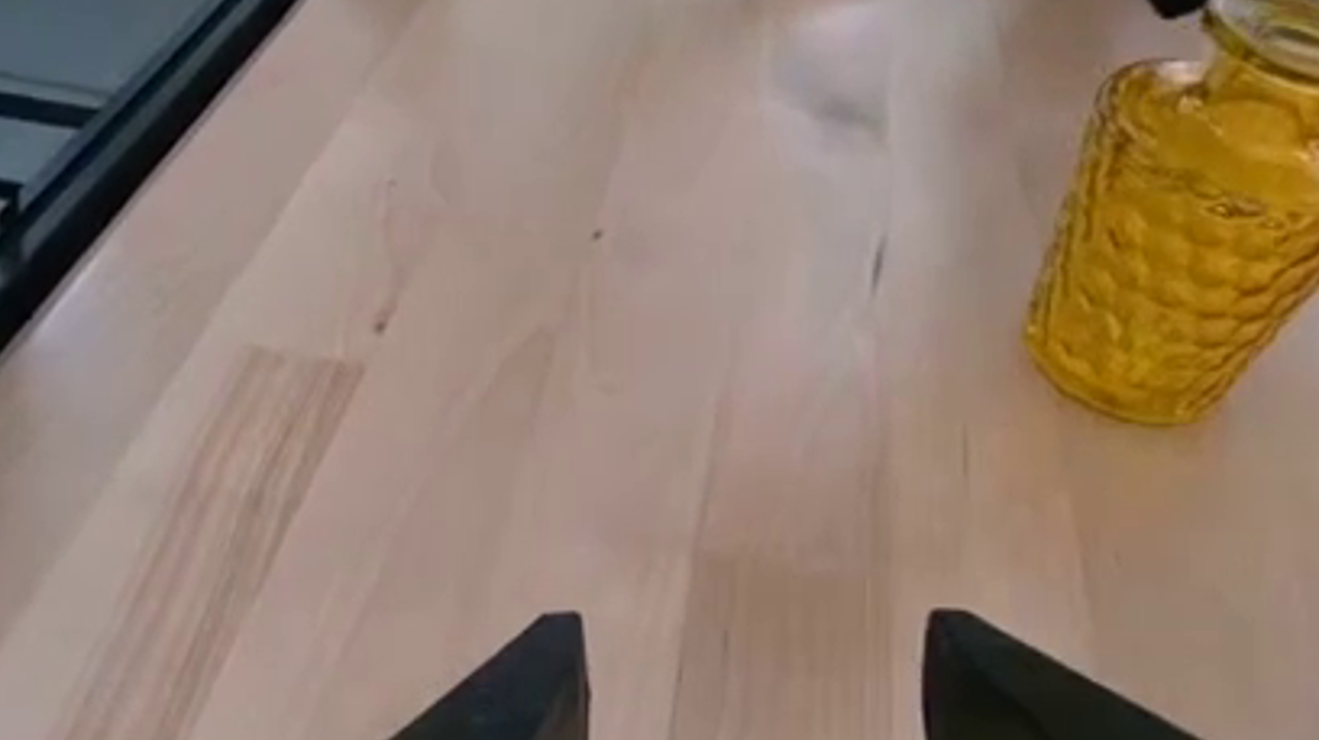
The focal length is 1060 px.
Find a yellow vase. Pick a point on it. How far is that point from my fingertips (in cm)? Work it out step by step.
Where the fingertips would meet: at (752, 672), depth: about 10.9 cm
Yellow vase: at (1230, 192), depth: about 24.1 cm
Ahead = object depth - fingertip depth = 24.1 - 10.9 = 13.2 cm
Right of the fingertips: about 12.3 cm
Down from the fingertips: about -8.8 cm
Straight-line distance = sqrt(ahead^2 + right^2 + down^2) = sqrt(13.2^2 + 12.3^2 + (-8.8)^2) = 20.1 cm
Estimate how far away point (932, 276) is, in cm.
32.9
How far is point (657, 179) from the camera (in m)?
0.352
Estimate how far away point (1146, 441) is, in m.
0.288
